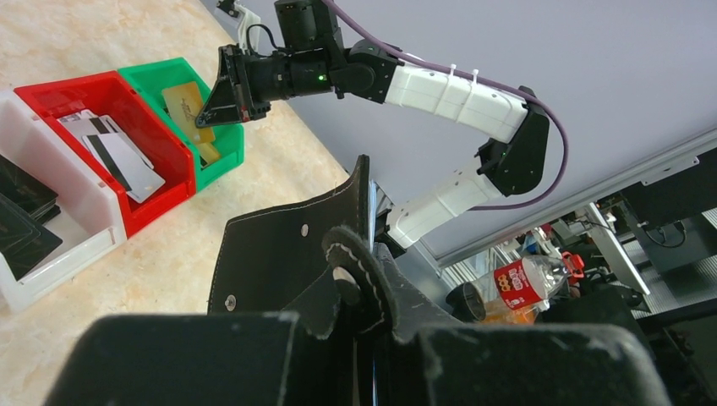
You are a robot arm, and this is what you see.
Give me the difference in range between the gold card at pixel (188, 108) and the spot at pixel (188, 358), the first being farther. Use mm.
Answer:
around 529 millimetres
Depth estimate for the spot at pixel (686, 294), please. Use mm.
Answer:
around 3827 millimetres
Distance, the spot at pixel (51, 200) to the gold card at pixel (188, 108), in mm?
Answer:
around 231 millimetres
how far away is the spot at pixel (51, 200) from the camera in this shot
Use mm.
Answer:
around 393 millimetres
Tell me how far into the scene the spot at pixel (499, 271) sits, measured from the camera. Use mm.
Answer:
around 886 millimetres
